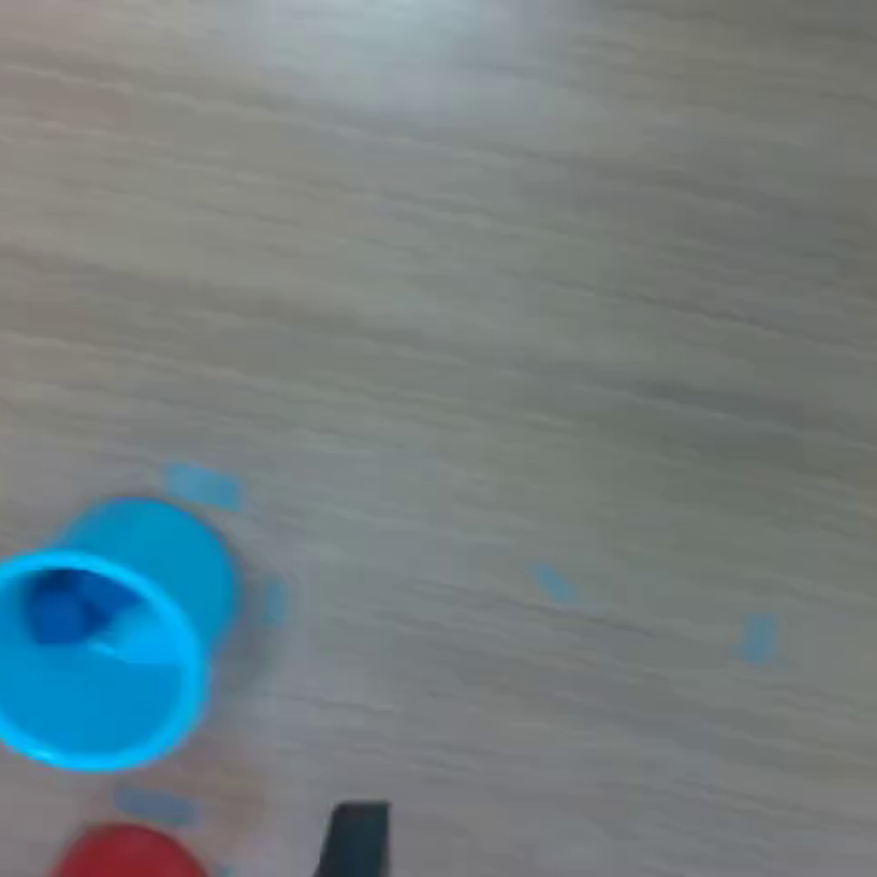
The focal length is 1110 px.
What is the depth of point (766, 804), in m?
0.525
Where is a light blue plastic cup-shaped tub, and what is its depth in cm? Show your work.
Pixel: (75, 707)
Edges: (49, 547), (169, 750)
Apparent span = √((169 - 49)² + (750 - 547)²) = 236 px
True span ≈ 9.5 cm
Depth = focal length · true span / apparent span = 1110 · 9.5 / 236 = 44.7 cm
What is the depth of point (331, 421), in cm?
47.0
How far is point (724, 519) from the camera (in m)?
0.472
